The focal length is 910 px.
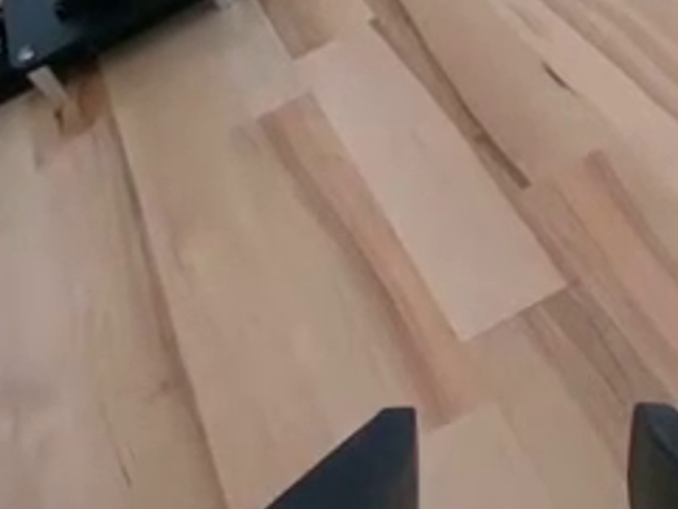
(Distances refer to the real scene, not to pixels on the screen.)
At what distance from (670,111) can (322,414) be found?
174 millimetres

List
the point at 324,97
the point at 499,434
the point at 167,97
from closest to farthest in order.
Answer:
1. the point at 499,434
2. the point at 324,97
3. the point at 167,97

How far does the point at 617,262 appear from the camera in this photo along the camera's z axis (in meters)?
0.303

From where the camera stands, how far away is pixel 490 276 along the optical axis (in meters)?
0.319

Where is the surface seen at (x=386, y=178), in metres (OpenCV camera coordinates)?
(0.021, -0.031, 0.374)

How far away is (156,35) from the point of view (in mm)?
520

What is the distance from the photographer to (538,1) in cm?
41.5

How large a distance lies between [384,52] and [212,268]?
136mm

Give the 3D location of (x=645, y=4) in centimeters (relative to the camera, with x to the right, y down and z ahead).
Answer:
(13.4, -10.9, 38.7)

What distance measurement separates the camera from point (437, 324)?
12.41 inches

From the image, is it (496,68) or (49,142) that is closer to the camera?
(496,68)

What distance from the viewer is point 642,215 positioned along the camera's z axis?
311mm

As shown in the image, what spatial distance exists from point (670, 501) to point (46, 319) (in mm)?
343

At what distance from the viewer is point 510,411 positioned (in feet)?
0.921

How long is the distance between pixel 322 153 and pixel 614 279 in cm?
15.1

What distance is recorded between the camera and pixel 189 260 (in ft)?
1.268

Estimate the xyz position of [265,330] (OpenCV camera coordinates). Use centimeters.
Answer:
(-2.6, 2.8, 34.4)

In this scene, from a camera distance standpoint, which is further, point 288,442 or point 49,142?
point 49,142

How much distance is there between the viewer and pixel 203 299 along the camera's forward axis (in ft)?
1.202

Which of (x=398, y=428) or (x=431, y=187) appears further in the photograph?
(x=431, y=187)

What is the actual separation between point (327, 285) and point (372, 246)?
0.023 m

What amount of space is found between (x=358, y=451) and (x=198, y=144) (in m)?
0.360

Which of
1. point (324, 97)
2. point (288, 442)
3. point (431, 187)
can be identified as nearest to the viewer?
point (288, 442)
